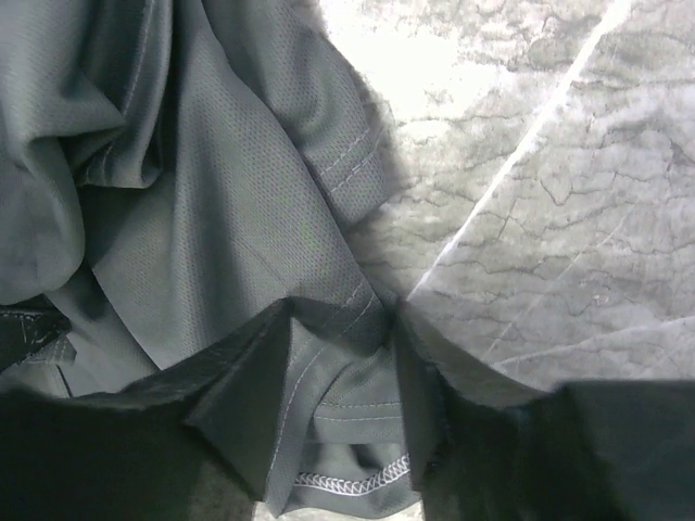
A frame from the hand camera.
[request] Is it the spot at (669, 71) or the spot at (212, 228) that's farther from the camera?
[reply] spot at (212, 228)
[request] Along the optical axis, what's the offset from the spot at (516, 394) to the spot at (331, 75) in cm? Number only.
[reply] 6.5
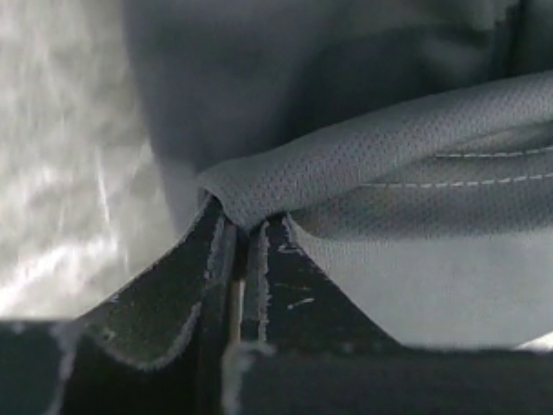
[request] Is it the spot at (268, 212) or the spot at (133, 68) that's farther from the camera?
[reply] spot at (133, 68)
